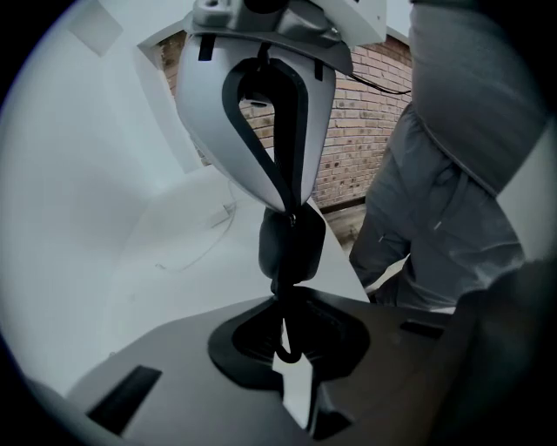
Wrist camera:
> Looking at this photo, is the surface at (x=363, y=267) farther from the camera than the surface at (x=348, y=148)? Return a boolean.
false
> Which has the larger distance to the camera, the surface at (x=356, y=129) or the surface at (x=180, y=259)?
the surface at (x=356, y=129)
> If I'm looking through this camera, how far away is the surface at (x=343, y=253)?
0.192 m
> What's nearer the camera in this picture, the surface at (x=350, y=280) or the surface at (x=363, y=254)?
the surface at (x=350, y=280)
